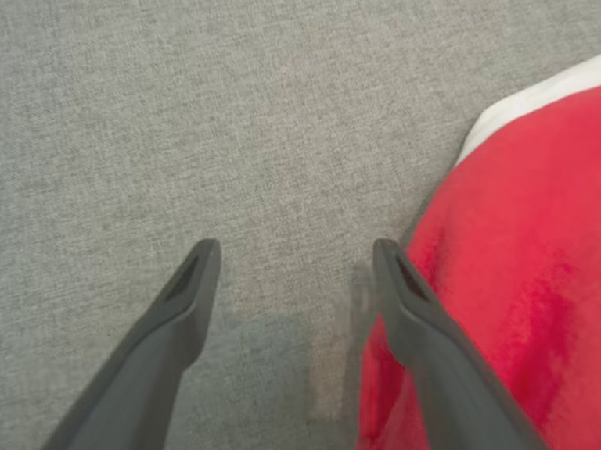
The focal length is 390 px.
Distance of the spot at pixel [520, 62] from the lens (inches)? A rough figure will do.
6 inches
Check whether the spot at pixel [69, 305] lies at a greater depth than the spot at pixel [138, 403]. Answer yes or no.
yes
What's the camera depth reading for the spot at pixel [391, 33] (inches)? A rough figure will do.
6 inches
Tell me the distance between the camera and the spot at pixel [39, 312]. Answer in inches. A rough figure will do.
5 inches
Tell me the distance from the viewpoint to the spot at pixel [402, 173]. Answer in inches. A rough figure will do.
5 inches
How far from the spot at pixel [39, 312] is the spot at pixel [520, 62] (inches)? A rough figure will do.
8 inches
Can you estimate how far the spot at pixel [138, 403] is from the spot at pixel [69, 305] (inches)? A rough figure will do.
3 inches
